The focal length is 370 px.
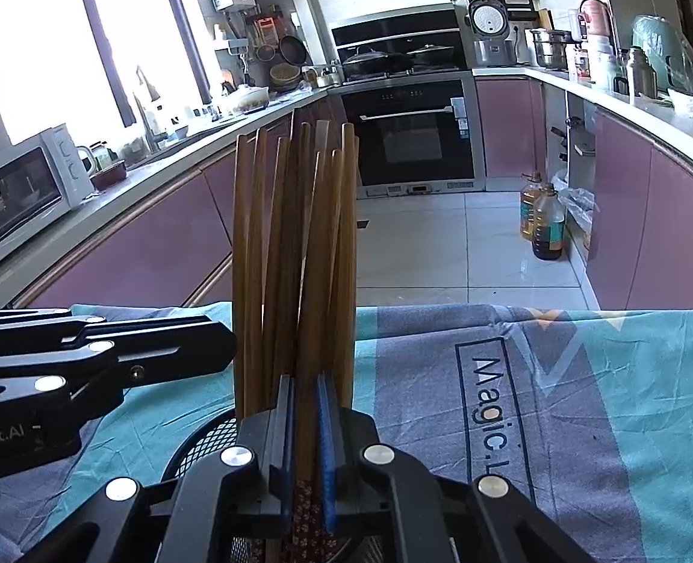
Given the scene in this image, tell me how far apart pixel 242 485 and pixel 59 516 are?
27.0 centimetres

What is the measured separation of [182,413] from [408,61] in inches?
90.79

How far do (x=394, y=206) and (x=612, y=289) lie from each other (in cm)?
149.5

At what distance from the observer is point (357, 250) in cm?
190.5

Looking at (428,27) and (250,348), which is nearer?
(250,348)

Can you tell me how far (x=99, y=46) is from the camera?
1.201 meters

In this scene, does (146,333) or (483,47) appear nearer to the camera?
(146,333)

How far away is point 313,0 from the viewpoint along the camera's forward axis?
210.7 centimetres

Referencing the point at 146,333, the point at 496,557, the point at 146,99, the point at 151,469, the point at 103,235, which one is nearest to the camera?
the point at 496,557

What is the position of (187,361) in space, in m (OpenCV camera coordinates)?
(-0.058, 0.029, 0.125)

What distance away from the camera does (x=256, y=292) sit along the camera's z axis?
0.143 metres

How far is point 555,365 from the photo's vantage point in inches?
9.38

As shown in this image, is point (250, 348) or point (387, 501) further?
point (250, 348)

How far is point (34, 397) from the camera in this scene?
60 millimetres

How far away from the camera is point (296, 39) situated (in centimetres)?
229.8

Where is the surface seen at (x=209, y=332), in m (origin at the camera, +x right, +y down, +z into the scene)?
(-0.052, 0.019, 0.132)

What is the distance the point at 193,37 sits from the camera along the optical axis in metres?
1.794

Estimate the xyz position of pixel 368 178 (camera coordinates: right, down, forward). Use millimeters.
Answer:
(150, -671, 2364)

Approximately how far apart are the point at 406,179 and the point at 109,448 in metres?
2.287

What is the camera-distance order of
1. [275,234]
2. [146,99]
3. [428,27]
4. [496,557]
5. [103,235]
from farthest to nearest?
[428,27] > [146,99] > [103,235] > [275,234] > [496,557]

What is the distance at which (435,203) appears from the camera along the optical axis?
2199mm

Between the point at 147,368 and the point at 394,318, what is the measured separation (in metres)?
0.227

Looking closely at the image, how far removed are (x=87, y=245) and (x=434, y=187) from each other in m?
2.042
